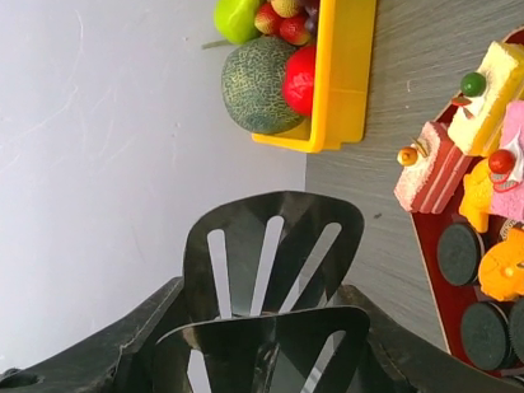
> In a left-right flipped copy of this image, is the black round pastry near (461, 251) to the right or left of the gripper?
Left
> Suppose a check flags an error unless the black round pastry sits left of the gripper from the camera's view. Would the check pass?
No
